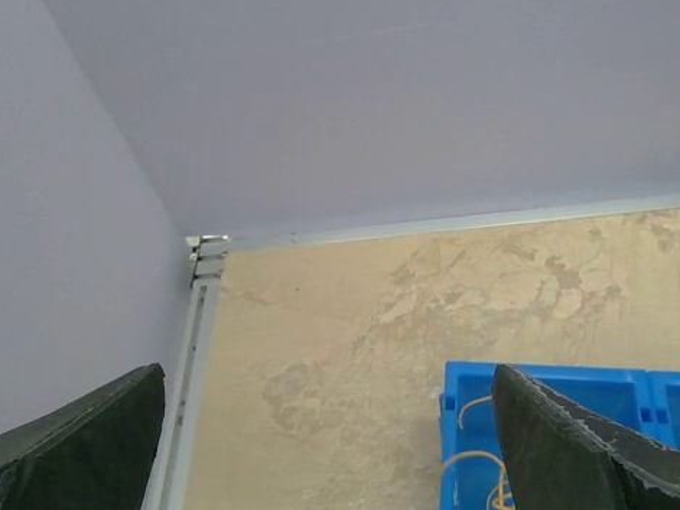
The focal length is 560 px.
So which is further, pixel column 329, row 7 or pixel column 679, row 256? Pixel column 679, row 256 is more distant.
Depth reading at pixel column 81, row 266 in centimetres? 53.3 cm.
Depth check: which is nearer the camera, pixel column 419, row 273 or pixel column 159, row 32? Pixel column 159, row 32 is the nearer one.
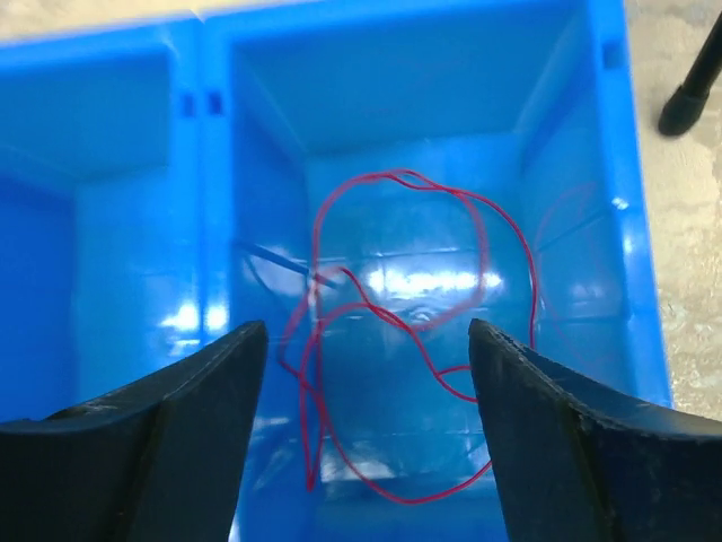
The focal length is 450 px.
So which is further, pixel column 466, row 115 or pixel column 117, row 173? Pixel column 117, row 173 is more distant.
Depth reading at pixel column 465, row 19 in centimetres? 16.6 cm.
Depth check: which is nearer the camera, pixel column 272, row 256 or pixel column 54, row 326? Pixel column 272, row 256 is the nearer one.
